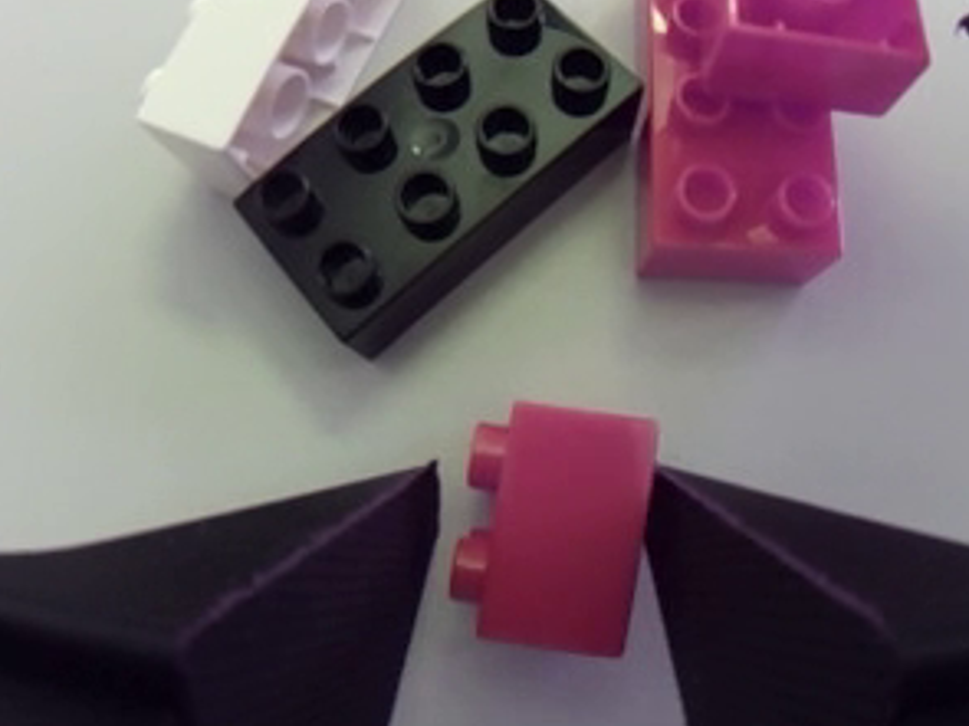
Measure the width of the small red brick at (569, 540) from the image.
Around 1.9 centimeters across.
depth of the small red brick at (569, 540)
Roughly 8.8 centimeters from the viewpoint.
